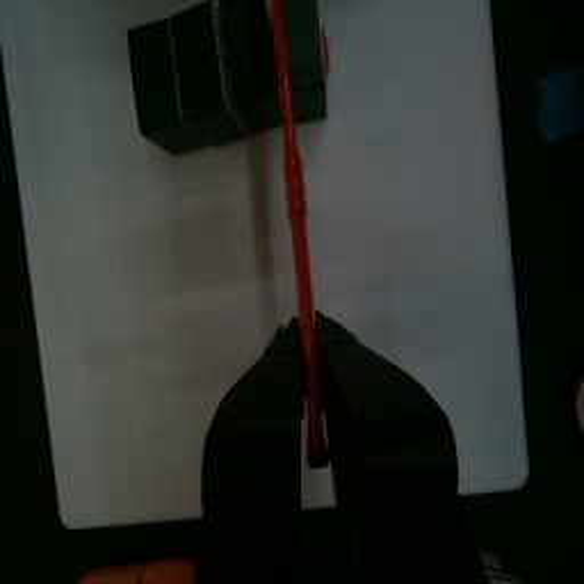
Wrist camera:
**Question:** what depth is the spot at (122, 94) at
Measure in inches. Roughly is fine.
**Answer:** 8 inches.

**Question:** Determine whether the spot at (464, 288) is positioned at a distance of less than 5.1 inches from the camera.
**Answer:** No.

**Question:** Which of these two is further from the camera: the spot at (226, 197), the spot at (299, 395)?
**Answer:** The spot at (226, 197).

